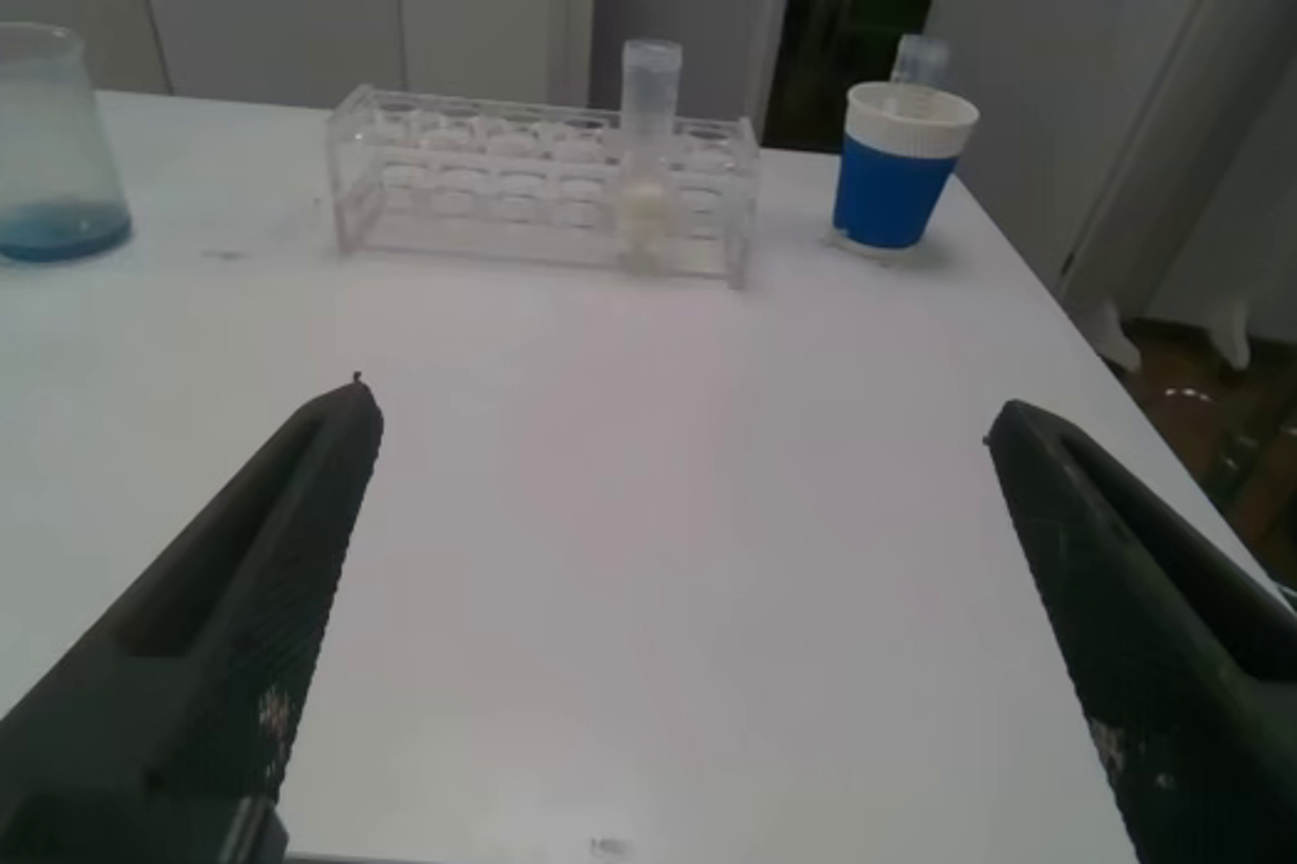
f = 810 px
[INFO] grip width for the cup located at x=912, y=122: 2.4 inches
[INFO] the cup located at x=912, y=122 long side: 3.9 inches
